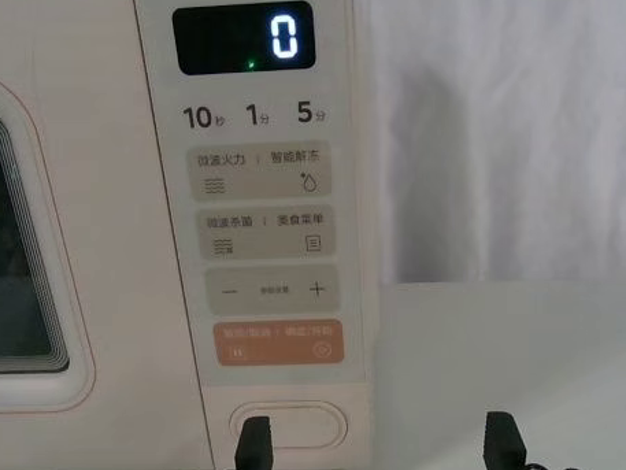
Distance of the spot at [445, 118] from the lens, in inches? 21.2 inches
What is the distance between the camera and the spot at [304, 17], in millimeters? 201 millimeters
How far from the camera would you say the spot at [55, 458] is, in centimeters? 28.2 centimeters
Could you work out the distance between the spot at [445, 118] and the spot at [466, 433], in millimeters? 333 millimeters
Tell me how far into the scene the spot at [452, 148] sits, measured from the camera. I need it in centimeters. 54.6 centimeters
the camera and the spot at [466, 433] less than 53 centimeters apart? Yes
